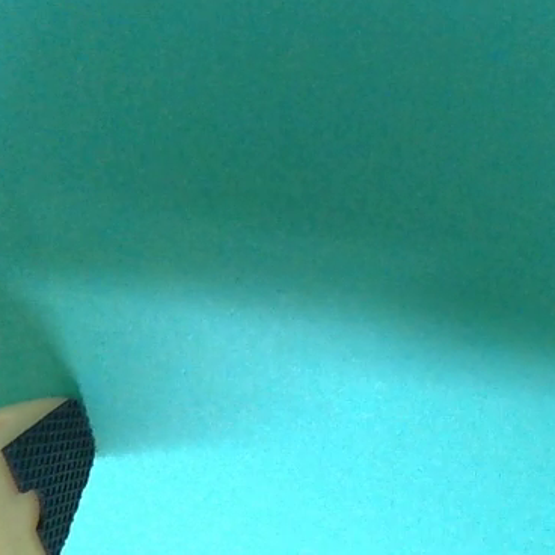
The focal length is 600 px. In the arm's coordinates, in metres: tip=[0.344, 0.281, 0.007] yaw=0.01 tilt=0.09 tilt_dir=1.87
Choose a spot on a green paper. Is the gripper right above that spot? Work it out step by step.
Green paper: at (367, 58)
Going straight down, the gripper lands at: (370, 423)
Error right in the picture: about 0.000 m
Error up in the picture: about 0.056 m
Picture right, in the arm's axes = (cos(yaw), sin(yaw)) = (cos(0.01), sin(0.01)) = (1.000, 0.010)
Picture up, in the arm's axes = (-sin(yaw), cos(yaw)) = (-0.010, 1.000)
Move = error right * picture right + error up * picture up = 0.000 * (1.000, 0.010) + 0.056 * (-0.010, 1.000) = (-0.001, 0.056) m
Goal = tip + move = (0.344, 0.281) + (-0.001, 0.056) = (0.343, 0.337) m
Length of the move = sqrt((-0.001)^2 + 0.056^2) = 0.056 m
Lined up (within 0.02 m)? 0.056 >= 0.02, so no
